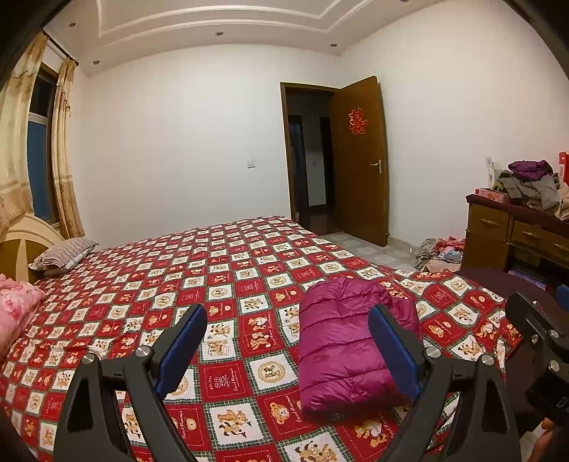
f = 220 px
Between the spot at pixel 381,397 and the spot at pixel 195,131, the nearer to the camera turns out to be the spot at pixel 381,397.
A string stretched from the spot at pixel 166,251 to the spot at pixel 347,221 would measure 7.0 feet.
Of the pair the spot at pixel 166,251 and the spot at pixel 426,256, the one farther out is the spot at pixel 426,256.
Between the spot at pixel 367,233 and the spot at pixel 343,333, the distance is 7.1 feet.
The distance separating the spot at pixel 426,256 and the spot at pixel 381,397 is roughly 5.3 feet.
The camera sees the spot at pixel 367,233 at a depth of 7.6 feet.
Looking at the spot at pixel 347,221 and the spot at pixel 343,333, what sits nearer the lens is the spot at pixel 343,333.
